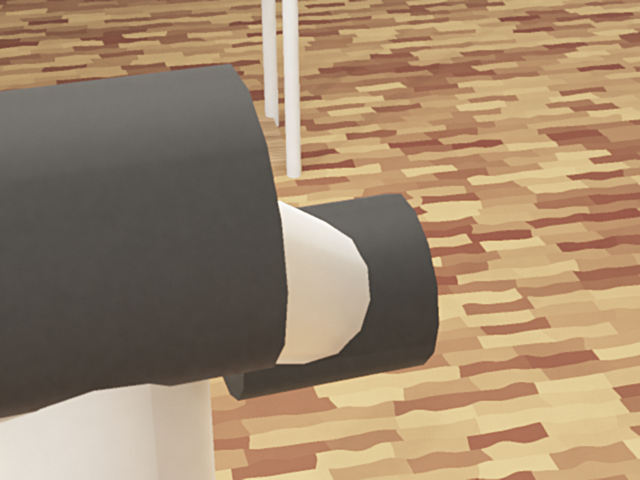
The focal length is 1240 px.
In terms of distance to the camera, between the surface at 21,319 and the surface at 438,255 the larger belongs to the surface at 438,255.
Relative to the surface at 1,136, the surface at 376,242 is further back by twenty-eight centimetres.
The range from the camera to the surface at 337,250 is fifty-four centimetres.
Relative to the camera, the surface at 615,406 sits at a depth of one hundred fifteen centimetres.
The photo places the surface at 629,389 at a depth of one hundred seventeen centimetres.
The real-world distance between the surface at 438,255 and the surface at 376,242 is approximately eighty-one centimetres.
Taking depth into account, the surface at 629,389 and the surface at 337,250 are seventy-one centimetres apart.
